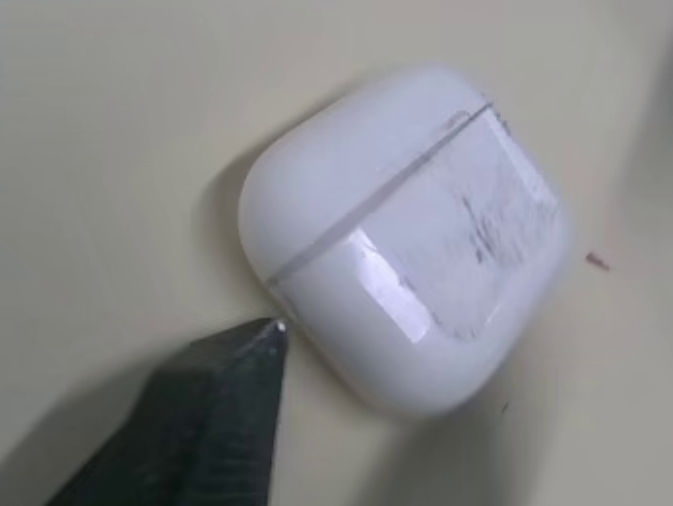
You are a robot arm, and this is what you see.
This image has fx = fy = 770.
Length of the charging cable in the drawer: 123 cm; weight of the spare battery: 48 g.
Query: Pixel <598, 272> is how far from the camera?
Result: 14.9 cm
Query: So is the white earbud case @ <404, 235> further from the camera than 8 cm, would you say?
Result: Yes
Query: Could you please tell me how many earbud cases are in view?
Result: There is one earbud case in view.
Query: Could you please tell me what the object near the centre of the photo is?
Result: A white earbud case
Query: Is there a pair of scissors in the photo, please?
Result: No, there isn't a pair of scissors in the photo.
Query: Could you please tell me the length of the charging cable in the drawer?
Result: The charging cable in the drawer is 123 cm long.
